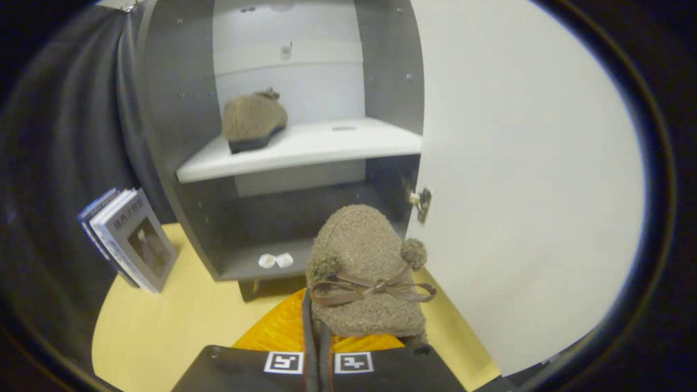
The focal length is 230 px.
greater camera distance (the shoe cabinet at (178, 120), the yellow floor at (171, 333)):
The yellow floor.
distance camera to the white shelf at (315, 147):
0.258 m.
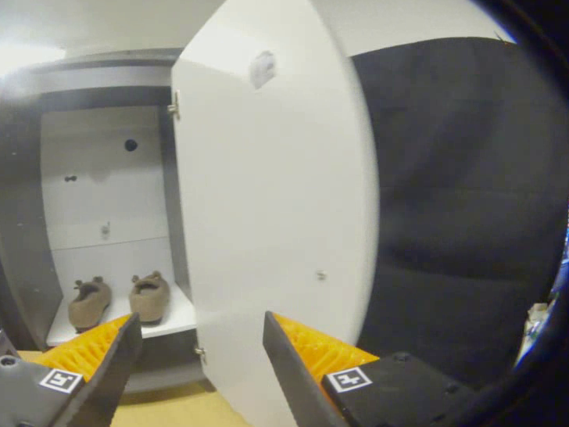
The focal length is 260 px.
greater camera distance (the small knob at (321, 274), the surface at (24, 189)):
The surface at (24, 189).
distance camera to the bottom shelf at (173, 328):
0.423 m.
